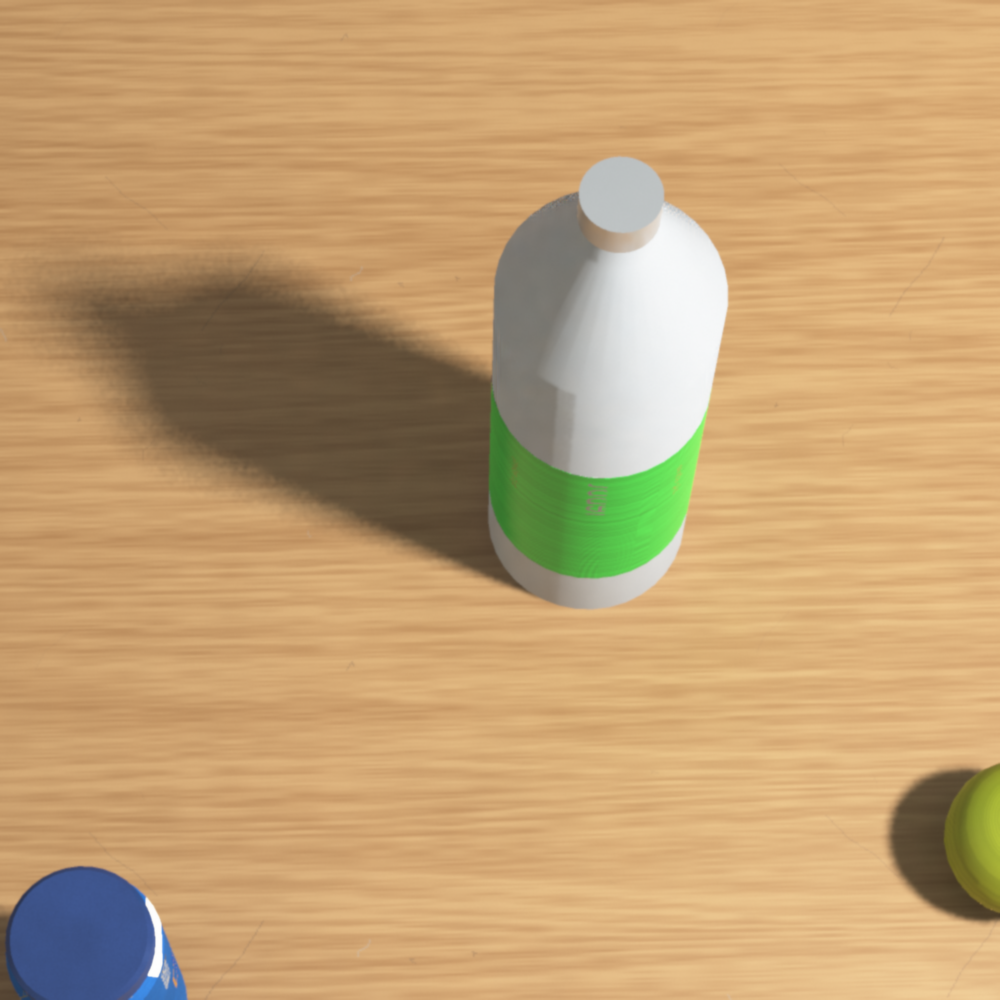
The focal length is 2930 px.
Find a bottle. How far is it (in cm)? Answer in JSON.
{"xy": [600, 386], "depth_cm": 107.8}
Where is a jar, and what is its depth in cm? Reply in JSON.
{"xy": [89, 941], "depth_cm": 110.9}
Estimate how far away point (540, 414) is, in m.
1.116
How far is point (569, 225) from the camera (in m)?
1.052
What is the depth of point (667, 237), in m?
1.052
